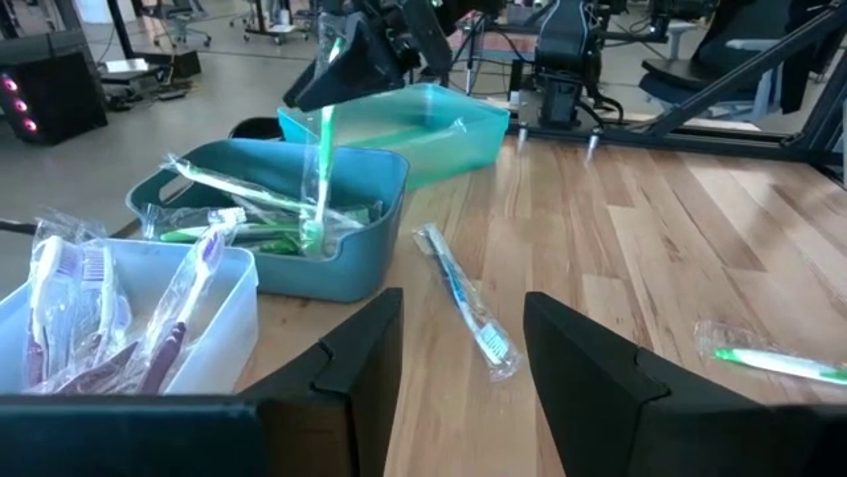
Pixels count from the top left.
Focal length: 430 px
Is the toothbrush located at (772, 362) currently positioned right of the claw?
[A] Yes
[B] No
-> [A] Yes
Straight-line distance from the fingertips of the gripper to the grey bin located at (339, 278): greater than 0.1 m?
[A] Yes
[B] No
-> [A] Yes
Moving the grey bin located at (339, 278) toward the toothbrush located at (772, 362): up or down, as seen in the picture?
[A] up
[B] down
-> [B] down
